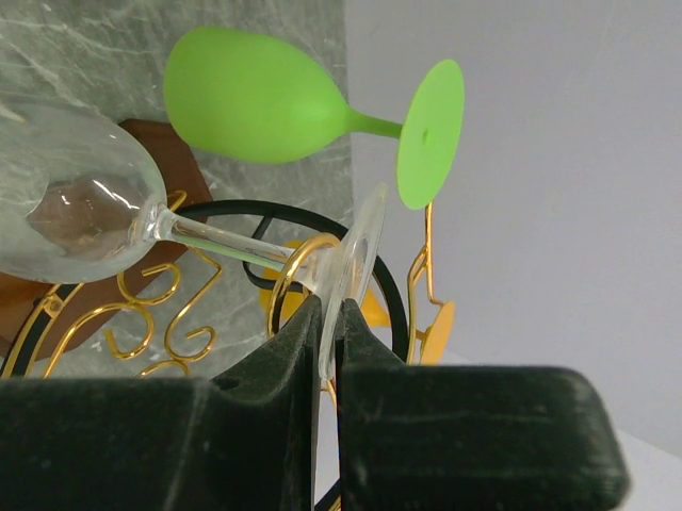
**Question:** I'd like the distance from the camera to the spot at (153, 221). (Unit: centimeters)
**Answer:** I'd estimate 15.7 centimeters.

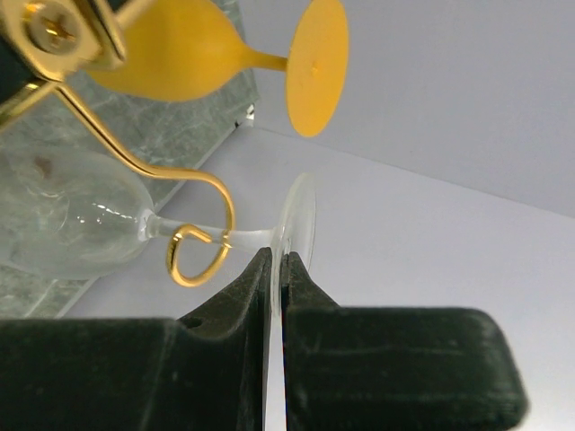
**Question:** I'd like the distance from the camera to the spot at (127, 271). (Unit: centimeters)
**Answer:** I'd estimate 49.2 centimeters.

